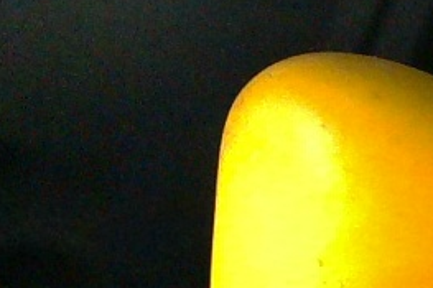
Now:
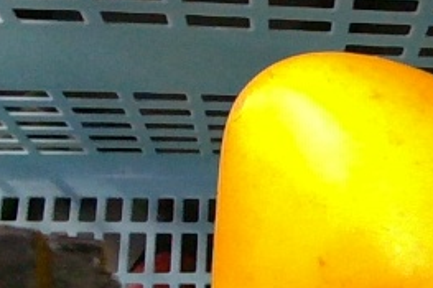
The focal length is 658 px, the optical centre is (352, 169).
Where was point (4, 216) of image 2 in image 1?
out of view
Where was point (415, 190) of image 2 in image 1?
moved
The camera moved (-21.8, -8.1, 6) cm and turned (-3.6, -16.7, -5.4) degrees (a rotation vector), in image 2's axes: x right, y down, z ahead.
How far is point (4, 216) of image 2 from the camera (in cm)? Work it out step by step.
Match in image 1: out of view, so can't triangulate
Estimated depth ≈ 33.6 cm
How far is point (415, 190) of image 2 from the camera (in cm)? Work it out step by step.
Match in image 1: it moved, so can't triangulate
Estimated depth ≈ 7.3 cm
